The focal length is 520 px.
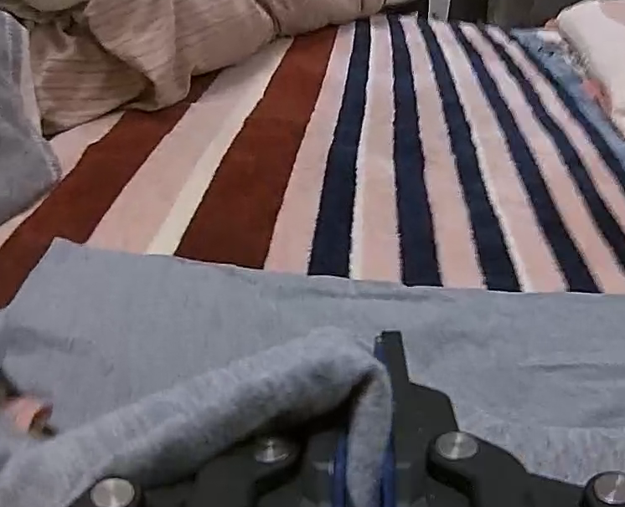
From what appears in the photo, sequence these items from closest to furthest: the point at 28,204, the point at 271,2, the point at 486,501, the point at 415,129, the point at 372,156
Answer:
the point at 486,501 < the point at 28,204 < the point at 372,156 < the point at 415,129 < the point at 271,2

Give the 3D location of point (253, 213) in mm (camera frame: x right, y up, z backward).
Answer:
(-52, 35, -452)

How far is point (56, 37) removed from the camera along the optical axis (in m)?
0.52

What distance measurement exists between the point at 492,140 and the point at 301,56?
1.244 feet

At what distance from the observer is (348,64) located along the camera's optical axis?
804mm

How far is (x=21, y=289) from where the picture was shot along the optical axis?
0.34 m

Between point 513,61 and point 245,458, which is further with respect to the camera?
point 513,61

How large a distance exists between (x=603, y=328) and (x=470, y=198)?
19.9 cm

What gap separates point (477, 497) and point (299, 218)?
0.39m

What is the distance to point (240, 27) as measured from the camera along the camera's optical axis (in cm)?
67.7

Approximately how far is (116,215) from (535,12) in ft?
4.19

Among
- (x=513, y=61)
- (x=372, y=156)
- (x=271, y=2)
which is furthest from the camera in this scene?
(x=513, y=61)

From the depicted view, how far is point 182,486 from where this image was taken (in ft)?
0.26

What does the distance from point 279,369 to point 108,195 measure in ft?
1.36

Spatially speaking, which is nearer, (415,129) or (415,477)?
(415,477)

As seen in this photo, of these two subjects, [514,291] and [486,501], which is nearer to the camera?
[486,501]

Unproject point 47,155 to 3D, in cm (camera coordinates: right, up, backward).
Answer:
(-27.0, 9.3, -46.4)

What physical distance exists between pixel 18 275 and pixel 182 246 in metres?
0.14

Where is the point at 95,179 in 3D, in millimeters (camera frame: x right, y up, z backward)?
(-218, 70, -478)

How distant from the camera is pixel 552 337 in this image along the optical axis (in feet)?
1.10

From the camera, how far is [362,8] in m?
0.98

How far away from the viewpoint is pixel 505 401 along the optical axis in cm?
29.3

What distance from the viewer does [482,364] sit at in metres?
0.32
